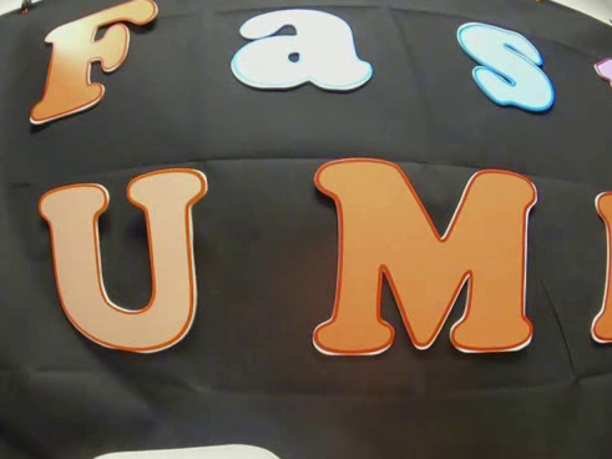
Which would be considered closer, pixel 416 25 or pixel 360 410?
pixel 360 410

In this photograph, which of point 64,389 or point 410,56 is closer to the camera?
point 64,389

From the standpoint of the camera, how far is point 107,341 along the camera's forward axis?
1.867 ft

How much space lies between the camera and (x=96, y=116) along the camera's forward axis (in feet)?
2.175

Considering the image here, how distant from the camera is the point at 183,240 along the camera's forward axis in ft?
1.945

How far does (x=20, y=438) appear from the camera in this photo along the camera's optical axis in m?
0.514

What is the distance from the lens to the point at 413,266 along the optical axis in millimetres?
586

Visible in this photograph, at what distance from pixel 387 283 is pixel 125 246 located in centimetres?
42.5

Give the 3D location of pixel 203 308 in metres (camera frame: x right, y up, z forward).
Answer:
(-0.156, -0.138, 0.588)

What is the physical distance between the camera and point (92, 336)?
22.40 inches

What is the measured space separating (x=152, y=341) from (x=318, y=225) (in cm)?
33.1

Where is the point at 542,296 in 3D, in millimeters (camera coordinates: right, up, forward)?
(417, -103, 596)

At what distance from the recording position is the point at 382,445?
56.7 cm

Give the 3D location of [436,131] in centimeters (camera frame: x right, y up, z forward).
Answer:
(22.3, 18.9, 62.9)

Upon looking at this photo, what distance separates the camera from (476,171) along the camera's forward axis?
617mm

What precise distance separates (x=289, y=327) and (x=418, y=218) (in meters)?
0.270

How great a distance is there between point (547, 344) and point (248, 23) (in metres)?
0.842

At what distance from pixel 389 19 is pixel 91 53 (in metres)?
0.601

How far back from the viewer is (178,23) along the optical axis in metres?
0.704

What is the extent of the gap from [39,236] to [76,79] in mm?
382
